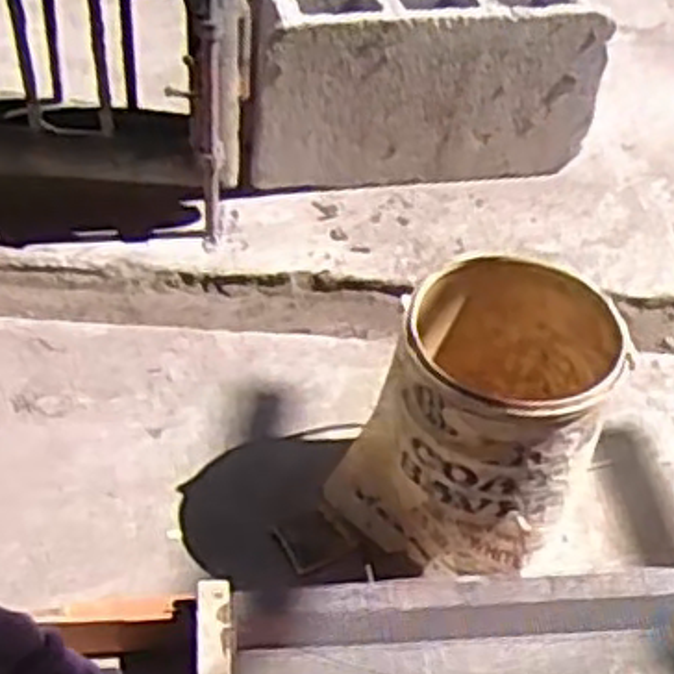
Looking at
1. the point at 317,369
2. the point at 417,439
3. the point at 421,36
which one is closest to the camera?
the point at 417,439

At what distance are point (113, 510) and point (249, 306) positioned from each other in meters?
0.32

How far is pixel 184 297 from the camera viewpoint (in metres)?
1.17

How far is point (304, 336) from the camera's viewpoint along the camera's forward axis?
3.716 ft

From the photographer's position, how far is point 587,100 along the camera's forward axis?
1.31m

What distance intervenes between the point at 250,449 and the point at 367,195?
1.357ft

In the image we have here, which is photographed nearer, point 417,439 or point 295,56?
point 417,439

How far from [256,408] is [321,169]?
0.36 metres

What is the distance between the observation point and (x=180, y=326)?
44.16 inches

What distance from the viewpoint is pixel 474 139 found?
4.289 feet

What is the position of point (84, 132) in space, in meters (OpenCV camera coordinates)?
(-0.262, -0.208, 1.186)

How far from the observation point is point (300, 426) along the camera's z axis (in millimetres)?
1019

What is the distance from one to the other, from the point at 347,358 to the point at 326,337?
4.2 centimetres

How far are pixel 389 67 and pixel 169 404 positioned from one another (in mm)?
445

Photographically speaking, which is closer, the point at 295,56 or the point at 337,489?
the point at 337,489

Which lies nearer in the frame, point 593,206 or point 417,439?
point 417,439

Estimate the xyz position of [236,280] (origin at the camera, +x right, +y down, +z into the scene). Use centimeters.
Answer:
(-10.7, -5.8, 119.0)

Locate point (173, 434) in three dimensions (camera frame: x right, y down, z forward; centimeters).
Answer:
(-15.0, 9.0, 100.2)

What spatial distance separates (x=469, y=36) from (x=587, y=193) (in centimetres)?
25.7

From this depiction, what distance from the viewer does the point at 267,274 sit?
3.923 ft

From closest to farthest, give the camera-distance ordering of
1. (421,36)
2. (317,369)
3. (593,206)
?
(317,369)
(421,36)
(593,206)

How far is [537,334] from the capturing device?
92.9 centimetres

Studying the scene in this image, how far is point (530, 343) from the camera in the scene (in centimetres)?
93.8
